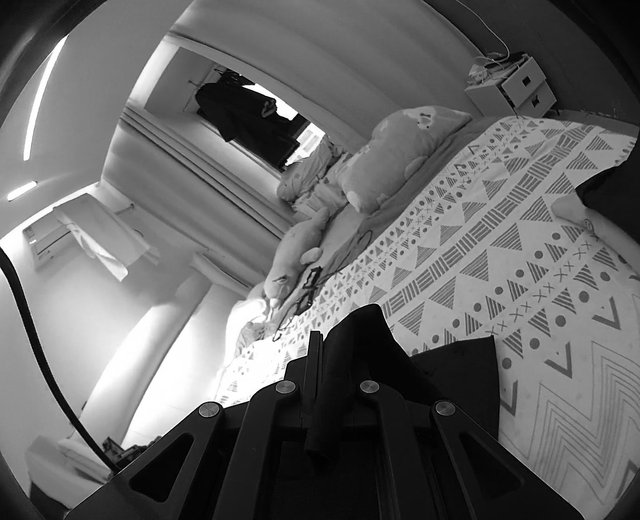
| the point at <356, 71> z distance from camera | 110.3 cm. |
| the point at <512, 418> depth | 18.4 cm. |
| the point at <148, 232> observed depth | 173.8 cm. |
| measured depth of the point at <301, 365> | 9.9 cm. |
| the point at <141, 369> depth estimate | 103.6 cm. |
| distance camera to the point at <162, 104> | 138.1 cm. |
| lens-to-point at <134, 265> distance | 148.2 cm. |
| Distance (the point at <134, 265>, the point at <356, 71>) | 204.6 cm. |
